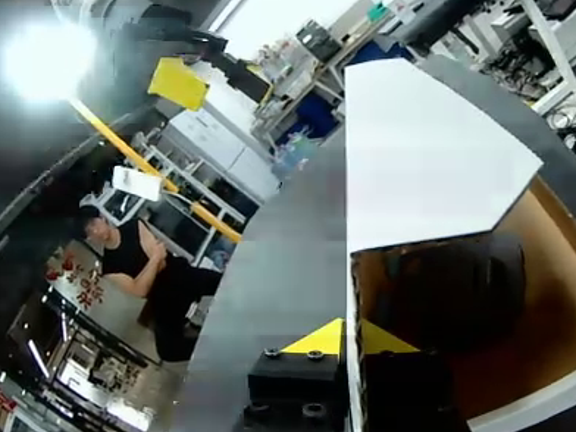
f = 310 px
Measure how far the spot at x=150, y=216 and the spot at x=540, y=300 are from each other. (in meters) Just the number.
3.611
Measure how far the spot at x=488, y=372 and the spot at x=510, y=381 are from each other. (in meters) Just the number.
0.014
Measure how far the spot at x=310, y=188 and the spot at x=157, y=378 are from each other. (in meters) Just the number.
4.397
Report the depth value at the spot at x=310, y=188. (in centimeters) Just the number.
59.1
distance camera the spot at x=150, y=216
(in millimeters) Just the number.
3300
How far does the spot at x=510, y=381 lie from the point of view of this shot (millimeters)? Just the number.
104
